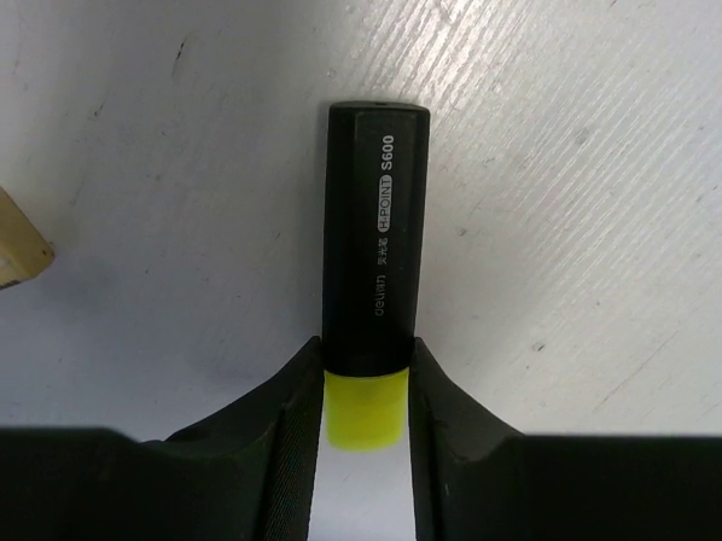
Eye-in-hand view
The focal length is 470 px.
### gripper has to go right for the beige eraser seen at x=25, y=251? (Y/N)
N

